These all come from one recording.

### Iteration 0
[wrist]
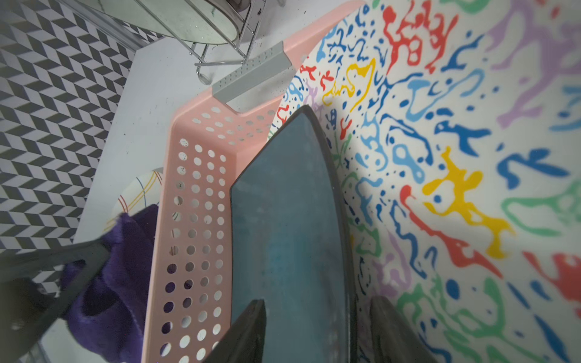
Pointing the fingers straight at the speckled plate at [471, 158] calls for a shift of 57 mm to the right and 66 mm up.

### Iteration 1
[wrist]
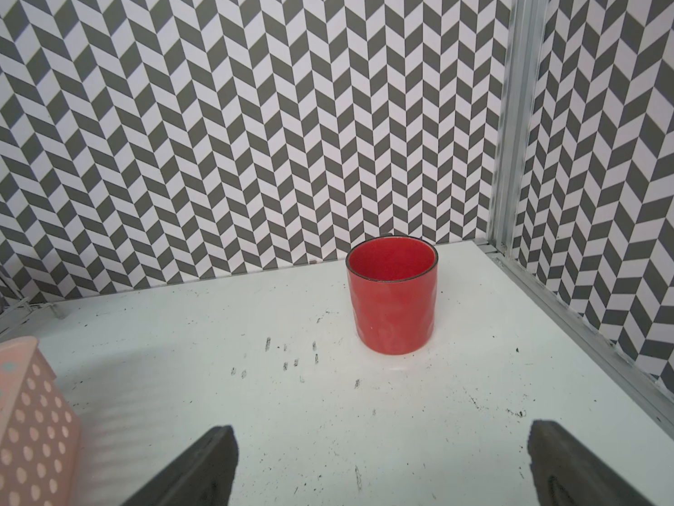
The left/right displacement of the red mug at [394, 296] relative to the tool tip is 31 mm to the right.
